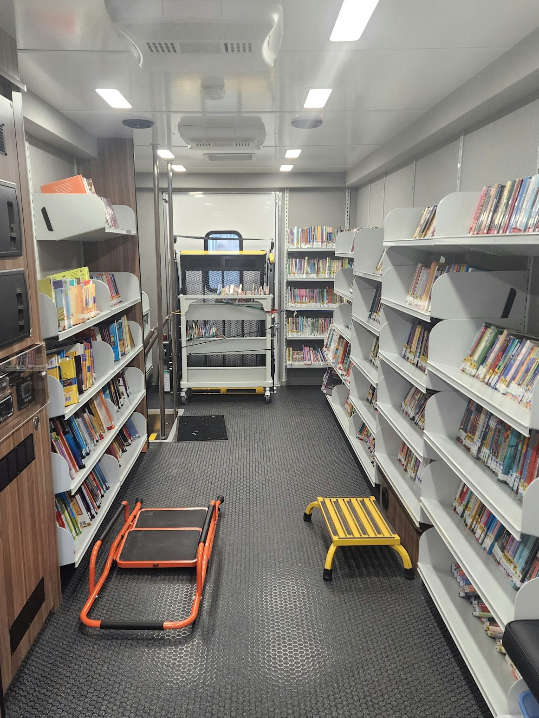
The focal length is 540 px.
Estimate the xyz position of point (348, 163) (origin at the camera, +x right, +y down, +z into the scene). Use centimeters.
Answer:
(85, -211, 589)

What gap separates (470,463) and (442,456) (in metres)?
0.16

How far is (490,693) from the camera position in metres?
1.92

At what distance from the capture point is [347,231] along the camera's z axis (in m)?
5.65

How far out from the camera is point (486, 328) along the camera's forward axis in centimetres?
244

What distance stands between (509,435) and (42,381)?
1957mm

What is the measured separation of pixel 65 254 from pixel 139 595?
2.44 metres

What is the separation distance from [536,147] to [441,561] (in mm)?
1993

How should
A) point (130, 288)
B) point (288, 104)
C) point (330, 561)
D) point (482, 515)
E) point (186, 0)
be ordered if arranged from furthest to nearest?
point (130, 288)
point (288, 104)
point (330, 561)
point (482, 515)
point (186, 0)

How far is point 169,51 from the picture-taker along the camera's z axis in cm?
222

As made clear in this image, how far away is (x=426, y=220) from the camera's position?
3.20 metres

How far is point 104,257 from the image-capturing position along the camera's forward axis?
421cm

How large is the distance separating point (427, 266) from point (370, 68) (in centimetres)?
118

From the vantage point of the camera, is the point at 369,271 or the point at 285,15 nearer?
the point at 285,15

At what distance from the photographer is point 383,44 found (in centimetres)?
236

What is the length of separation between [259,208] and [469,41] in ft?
15.5

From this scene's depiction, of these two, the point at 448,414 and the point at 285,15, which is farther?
the point at 448,414

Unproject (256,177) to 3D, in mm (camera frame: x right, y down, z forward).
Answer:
(-170, -2218, 6642)

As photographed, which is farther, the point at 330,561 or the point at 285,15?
the point at 330,561

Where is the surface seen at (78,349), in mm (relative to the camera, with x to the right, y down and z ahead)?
(-1056, -52, 2943)

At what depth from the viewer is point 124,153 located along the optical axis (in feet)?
13.6

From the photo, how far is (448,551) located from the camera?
269 centimetres

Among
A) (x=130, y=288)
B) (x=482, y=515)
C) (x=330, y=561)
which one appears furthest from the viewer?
(x=130, y=288)
